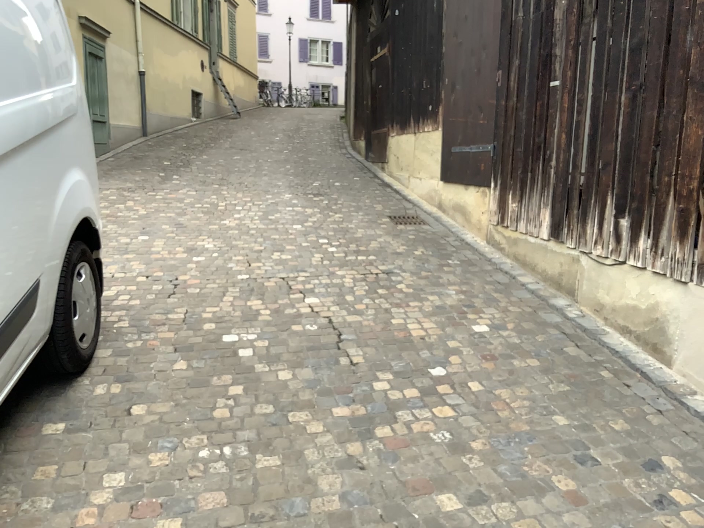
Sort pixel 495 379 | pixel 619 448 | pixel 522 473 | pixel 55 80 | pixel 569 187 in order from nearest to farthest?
pixel 522 473
pixel 619 448
pixel 55 80
pixel 495 379
pixel 569 187

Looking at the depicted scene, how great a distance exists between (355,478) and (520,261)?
317cm

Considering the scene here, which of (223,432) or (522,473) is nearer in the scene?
(522,473)

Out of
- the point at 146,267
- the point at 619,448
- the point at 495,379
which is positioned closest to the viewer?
the point at 619,448

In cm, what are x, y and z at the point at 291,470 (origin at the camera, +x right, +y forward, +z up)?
(-22, 233, -82)

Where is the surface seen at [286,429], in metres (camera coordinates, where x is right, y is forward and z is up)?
(-0.27, 2.62, -0.73)

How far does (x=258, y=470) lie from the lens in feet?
7.62

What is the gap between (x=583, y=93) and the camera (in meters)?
3.96

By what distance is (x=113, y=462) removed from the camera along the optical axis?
2.33 m

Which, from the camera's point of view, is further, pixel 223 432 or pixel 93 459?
pixel 223 432

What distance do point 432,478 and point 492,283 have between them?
258 cm

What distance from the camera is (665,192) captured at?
3.16 meters

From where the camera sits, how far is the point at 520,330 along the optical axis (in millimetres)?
3752

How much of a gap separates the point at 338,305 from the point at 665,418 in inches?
82.2

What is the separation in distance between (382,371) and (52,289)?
1.66 metres

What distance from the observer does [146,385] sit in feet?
9.61

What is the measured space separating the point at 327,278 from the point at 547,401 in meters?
2.16

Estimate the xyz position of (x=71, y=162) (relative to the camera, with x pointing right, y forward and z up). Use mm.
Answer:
(-1277, 2736, 474)

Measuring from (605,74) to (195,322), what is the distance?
301 cm

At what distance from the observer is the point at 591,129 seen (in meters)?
3.85

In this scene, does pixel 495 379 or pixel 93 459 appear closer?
pixel 93 459

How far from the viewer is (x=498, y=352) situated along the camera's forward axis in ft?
11.3

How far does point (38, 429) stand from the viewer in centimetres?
254
